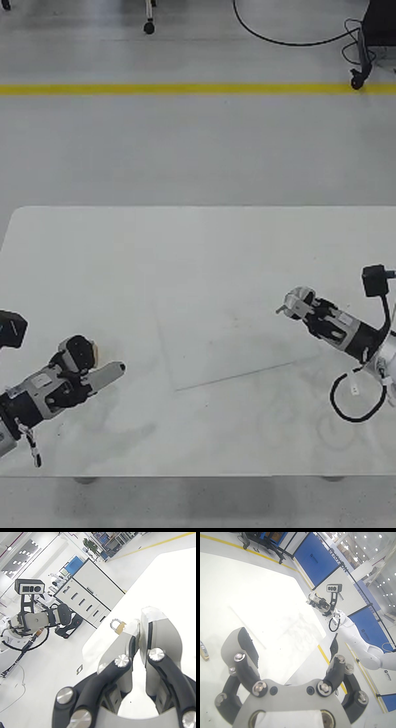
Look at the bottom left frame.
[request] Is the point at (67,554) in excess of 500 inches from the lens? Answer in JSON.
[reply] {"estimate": false}
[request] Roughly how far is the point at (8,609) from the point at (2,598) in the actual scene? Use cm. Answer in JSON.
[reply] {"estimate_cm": 39.9}
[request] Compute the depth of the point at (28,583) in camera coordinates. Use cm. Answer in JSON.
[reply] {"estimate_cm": 44.5}
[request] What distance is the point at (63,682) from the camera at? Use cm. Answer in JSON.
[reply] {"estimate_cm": 242.9}
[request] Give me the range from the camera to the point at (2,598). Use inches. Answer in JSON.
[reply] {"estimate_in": 229.9}
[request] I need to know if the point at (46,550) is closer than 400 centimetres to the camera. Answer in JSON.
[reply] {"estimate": false}
